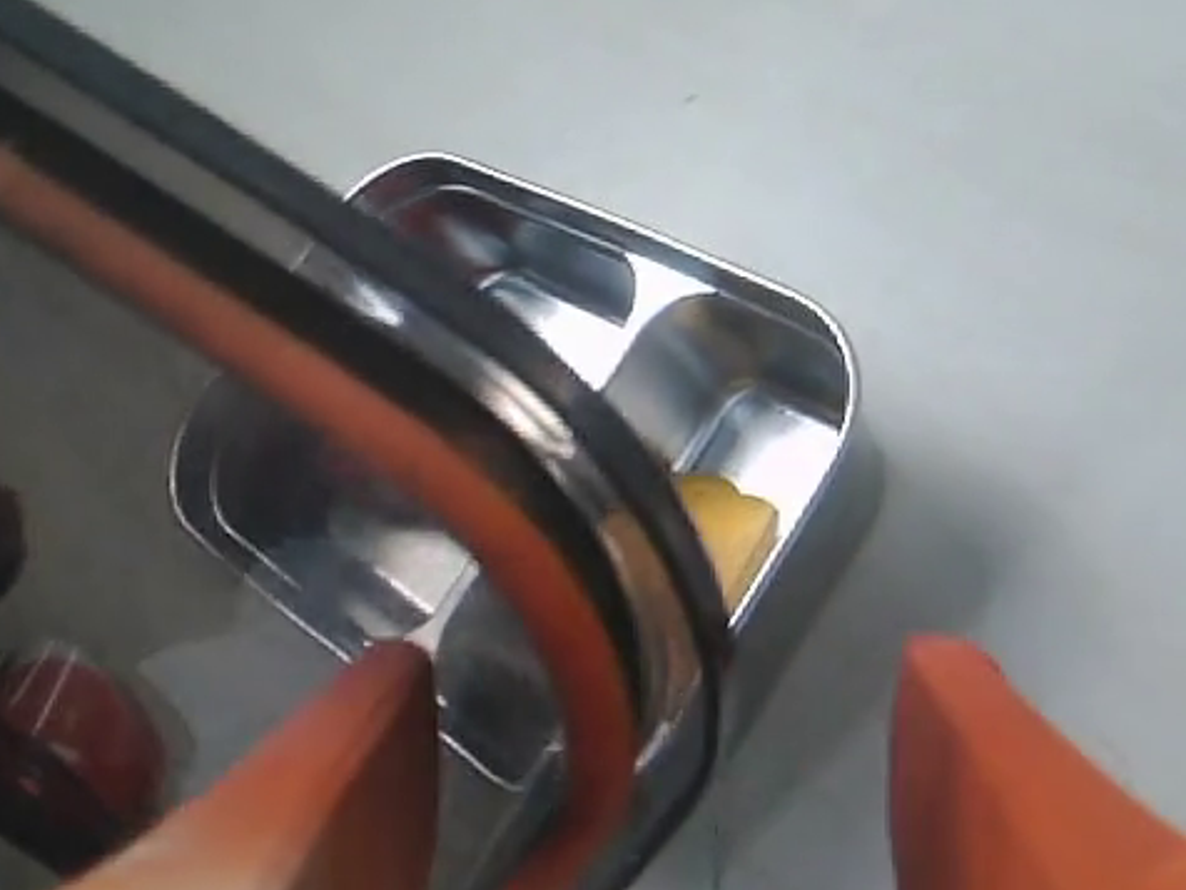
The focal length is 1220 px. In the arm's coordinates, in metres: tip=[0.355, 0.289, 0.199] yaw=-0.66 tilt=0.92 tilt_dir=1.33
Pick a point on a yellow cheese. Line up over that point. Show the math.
Yellow cheese: pixel (731, 527)
Spot straight below the gripper: (673, 729)
Gap right in the picture ~ -0.080 m (as if seen from straight overhead; perspective puts the point's pixel right of the landing spot)
Gap up in the picture ~ 0.098 m
Picture right, in the arm's axes = (cos(yaw), sin(yaw)) = (cos(-0.66), sin(-0.66)) = (0.790, -0.613)
Picture up, in the arm's axes = (-sin(yaw), cos(yaw)) = (0.613, 0.790)
Move = gap right * picture right + gap up * picture up = -0.080 * (0.790, -0.613) + 0.098 * (0.613, 0.790) = (-0.003, 0.126) m
Target = tip + move = (0.355, 0.289) + (-0.003, 0.126) = (0.352, 0.415) m
Distance to move = sqrt((-0.003)**2 + 0.126**2) = 0.126 m
Lined up already (within 0.02 m)? 0.126 >= 0.02, so no
